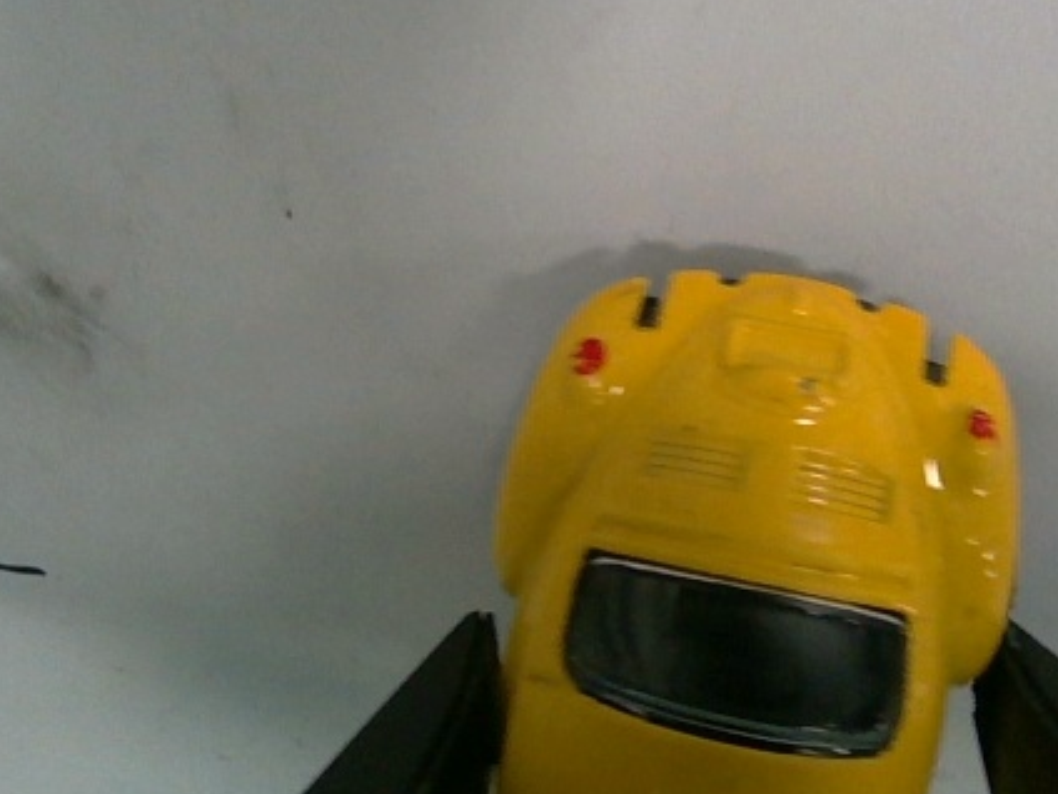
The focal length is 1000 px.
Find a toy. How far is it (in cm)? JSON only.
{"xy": [759, 513], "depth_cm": 7.7}
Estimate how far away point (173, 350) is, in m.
0.110
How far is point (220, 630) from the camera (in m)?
0.131
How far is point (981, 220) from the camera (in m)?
0.090
